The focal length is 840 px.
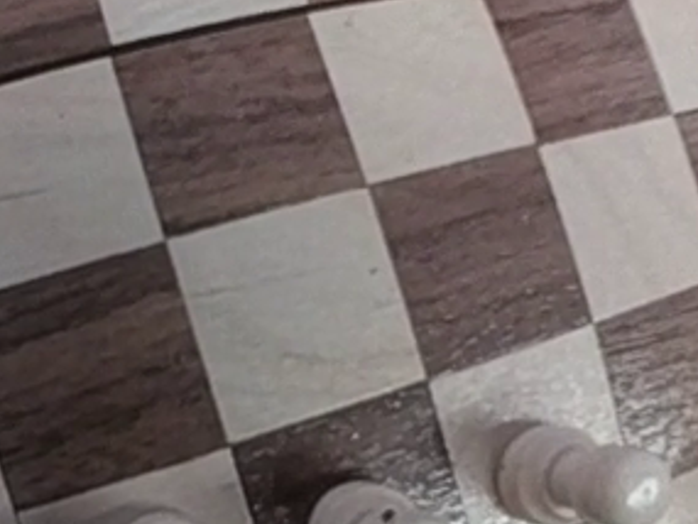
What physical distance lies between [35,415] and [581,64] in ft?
0.340

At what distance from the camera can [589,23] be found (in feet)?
0.460

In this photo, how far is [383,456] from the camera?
11.7cm

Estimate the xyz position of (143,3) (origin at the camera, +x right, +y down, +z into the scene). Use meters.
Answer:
(-0.029, -0.039, 0.118)

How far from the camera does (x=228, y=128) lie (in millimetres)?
118

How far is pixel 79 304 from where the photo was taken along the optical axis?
108mm

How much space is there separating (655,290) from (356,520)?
2.65 inches

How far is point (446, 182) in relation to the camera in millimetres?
127

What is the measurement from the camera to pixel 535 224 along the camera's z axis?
130 mm

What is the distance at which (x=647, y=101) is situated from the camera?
0.463 feet

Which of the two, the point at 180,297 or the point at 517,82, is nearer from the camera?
the point at 180,297

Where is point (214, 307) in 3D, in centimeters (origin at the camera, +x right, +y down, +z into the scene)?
(-1.8, 0.6, 11.3)

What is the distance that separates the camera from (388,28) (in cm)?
12.8

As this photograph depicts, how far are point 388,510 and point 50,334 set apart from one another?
0.050 meters

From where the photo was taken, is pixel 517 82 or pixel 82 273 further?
pixel 517 82

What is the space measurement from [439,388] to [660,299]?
44 millimetres

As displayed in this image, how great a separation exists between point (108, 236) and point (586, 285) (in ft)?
0.243

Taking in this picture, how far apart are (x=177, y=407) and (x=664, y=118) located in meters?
0.097

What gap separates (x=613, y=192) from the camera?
0.445 ft

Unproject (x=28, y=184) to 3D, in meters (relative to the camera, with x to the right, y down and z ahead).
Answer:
(-0.044, -0.011, 0.109)
